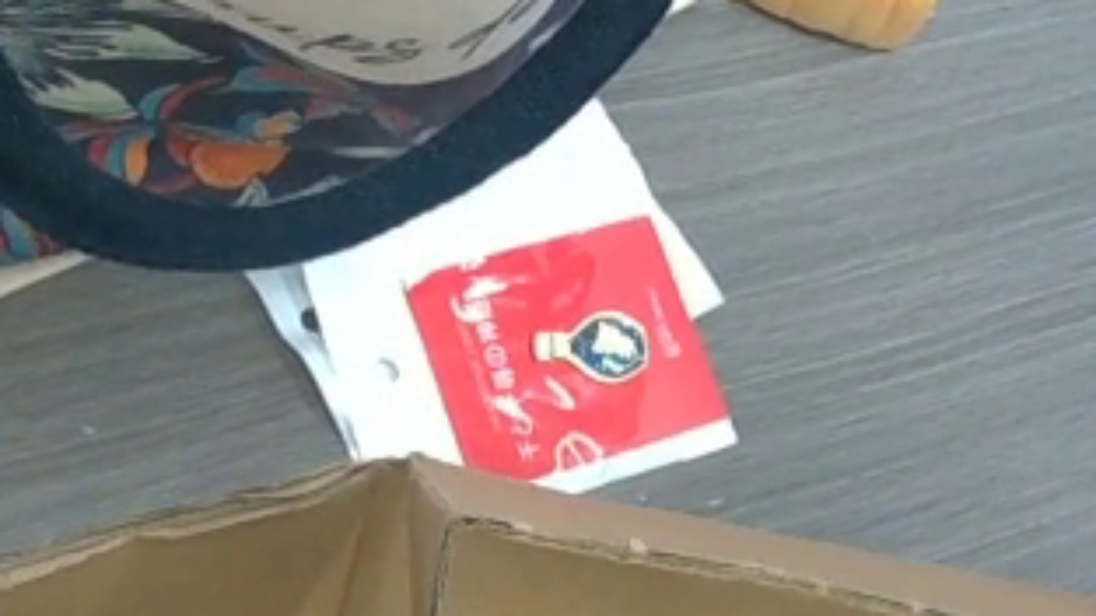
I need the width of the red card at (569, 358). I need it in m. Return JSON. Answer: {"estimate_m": 0.08}
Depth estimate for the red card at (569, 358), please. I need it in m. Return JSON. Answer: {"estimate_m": 0.39}
